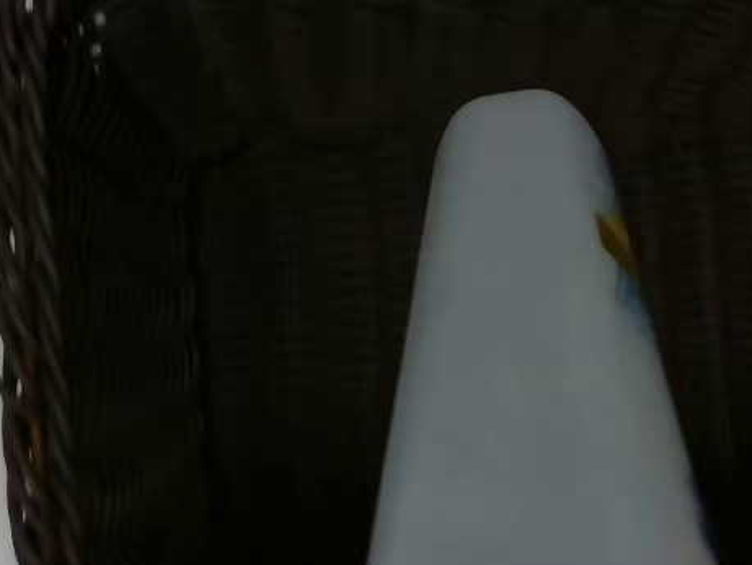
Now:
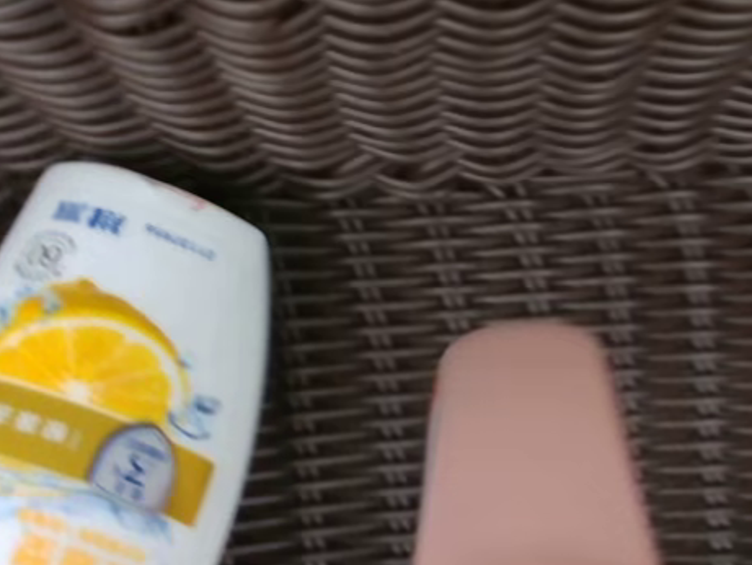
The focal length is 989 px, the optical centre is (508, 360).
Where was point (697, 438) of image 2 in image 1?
[703, 330]
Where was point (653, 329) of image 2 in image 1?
[674, 251]
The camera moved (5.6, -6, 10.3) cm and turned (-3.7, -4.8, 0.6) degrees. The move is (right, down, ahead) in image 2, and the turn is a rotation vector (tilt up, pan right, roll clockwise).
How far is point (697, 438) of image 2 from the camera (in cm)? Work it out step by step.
In image 1: (703, 330)
Lens distortion: small
Corrected for the turn = (703, 330) rotated by (3.7, 4.8, -0.6) degrees = (791, 262)
Disparity in y = 262 - 438 = -176 px
Pixels from centre = 262 - 360 = -98 px
Depth = (focal length × move down - pixels from centre × move ahead) / disparity = (989 × (-6) - (-98) × 10.3) / (-176) = (-5934 - (-1009.4)) / (-176) = -4924.6 / (-176) = 28.0 cm
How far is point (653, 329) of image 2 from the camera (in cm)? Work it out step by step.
In image 1: (674, 251)
Lens distortion: small
Corrected for the turn = (674, 251) rotated by (3.7, 4.8, -0.6) degrees = (761, 181)
Disparity in y = 181 - 329 = -148 px
Pixels from centre = 181 - 360 = -179 px
Depth = (focal length × move down - pixels from centre × move ahead) / disparity = (989 × (-6) - (-179) × 10.3) / (-148) = (-5934 - (-1843.7)) / (-148) = -4090.3 / (-148) = 27.6 cm
